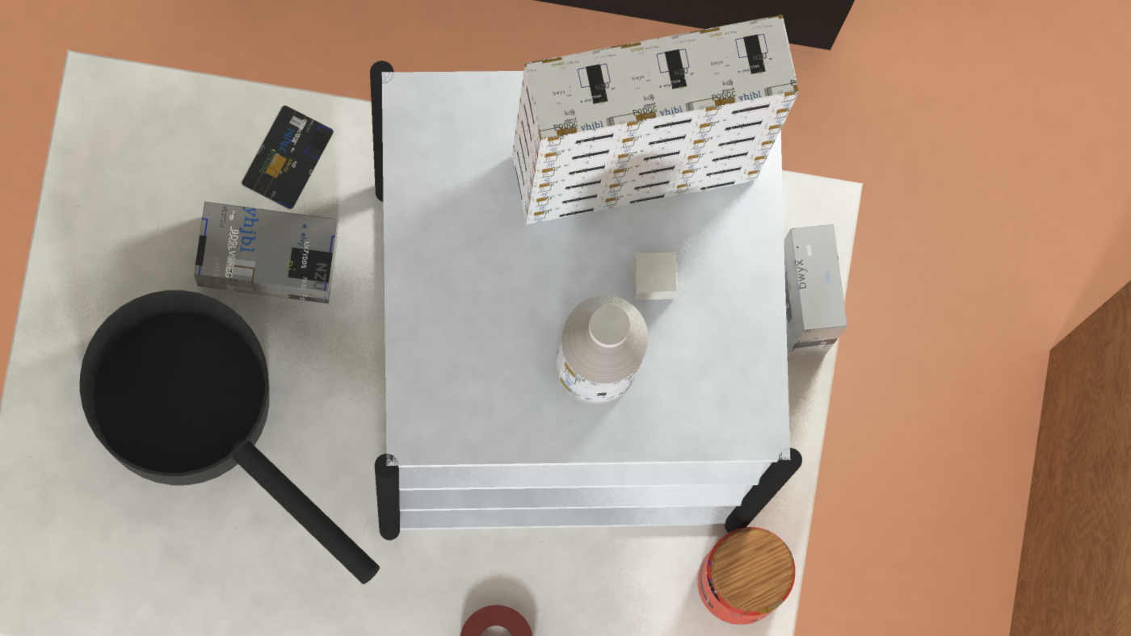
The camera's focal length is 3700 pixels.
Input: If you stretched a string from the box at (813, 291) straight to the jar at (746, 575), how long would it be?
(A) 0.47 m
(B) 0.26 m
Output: B
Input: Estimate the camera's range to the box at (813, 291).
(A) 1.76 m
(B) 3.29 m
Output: B
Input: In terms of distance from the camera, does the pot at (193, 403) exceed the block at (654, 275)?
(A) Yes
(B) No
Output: A
